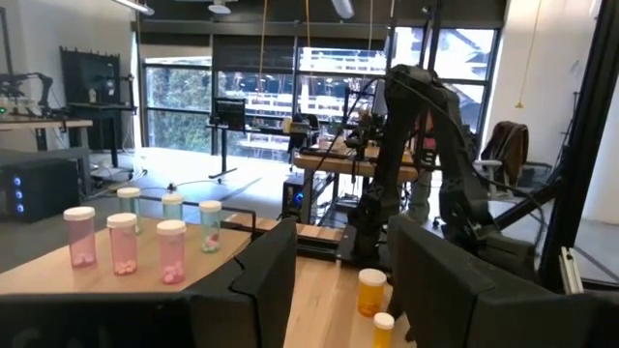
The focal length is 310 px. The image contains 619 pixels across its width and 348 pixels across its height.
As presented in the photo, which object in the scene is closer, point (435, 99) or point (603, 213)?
point (435, 99)

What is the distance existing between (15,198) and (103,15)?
2955 millimetres

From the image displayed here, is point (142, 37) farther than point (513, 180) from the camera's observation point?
Yes

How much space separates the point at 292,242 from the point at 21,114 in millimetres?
3823

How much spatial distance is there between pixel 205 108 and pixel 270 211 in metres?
2.57

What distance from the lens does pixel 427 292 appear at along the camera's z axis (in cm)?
7.5

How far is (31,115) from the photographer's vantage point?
2865 millimetres

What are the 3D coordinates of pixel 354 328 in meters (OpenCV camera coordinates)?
(0.065, 0.237, 0.488)

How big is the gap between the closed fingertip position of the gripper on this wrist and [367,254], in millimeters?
605

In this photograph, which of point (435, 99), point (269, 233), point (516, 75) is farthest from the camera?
point (516, 75)

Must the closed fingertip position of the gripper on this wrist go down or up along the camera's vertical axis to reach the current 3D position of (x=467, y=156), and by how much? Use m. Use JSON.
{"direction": "up", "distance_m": 0.053}

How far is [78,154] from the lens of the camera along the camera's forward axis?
9.811 feet

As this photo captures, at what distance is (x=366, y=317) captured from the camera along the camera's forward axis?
1.694 feet

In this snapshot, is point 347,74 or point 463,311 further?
point 347,74

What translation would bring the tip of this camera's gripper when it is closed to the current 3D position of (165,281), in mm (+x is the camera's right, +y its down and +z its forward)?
(-162, 90, 213)

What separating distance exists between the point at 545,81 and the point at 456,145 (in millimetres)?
4306

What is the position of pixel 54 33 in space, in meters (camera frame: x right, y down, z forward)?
(-3.052, -1.700, 3.664)

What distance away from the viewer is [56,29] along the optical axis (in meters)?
3.69

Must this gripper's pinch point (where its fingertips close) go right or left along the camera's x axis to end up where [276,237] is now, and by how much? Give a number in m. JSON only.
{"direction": "left", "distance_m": 0.020}

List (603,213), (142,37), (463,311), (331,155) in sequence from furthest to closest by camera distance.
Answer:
(142,37)
(603,213)
(331,155)
(463,311)

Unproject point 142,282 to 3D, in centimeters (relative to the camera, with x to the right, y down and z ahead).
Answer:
(-17.5, 10.9, 31.9)

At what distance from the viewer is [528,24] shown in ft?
12.41

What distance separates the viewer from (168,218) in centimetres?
39.9

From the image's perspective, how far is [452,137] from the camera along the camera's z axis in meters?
0.51

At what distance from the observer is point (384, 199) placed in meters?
0.64

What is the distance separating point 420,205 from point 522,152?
128.1 cm

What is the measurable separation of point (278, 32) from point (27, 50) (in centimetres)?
295.5
